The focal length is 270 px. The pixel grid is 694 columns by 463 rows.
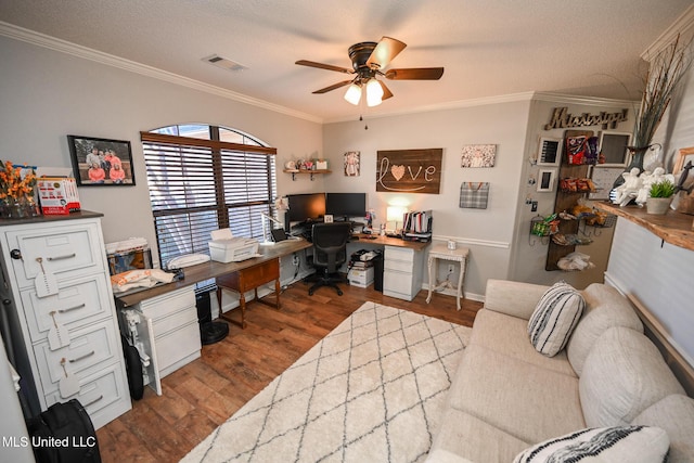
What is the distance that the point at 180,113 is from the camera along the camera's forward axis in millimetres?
2537

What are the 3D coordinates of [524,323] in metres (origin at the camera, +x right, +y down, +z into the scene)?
(1.38, 0.72, 2.10)

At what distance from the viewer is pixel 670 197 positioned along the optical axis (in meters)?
1.19

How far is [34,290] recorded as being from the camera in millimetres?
1461

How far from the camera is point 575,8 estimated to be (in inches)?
56.8

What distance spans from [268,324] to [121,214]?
5.55 feet

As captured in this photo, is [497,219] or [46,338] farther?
[497,219]

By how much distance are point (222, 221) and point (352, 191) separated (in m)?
1.98

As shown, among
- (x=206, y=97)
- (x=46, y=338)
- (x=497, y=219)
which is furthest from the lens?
(x=497, y=219)

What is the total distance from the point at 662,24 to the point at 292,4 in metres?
2.16

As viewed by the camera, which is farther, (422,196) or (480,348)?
(422,196)

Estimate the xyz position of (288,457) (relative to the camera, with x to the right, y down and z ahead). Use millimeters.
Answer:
(-331, 1286, 1536)

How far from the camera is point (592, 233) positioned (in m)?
3.42

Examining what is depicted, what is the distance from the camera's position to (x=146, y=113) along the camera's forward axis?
2.30 m

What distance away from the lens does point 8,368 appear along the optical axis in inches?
40.1

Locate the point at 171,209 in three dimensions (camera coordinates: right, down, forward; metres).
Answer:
(-1.69, -0.21, 2.60)

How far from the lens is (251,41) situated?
181 cm

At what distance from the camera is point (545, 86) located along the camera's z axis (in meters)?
2.67

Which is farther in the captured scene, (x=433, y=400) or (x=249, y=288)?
(x=249, y=288)

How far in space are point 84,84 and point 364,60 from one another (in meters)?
2.03

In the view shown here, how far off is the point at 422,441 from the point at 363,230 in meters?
2.80

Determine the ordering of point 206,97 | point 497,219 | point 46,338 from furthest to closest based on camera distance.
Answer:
point 497,219 → point 206,97 → point 46,338

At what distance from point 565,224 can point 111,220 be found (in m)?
4.76
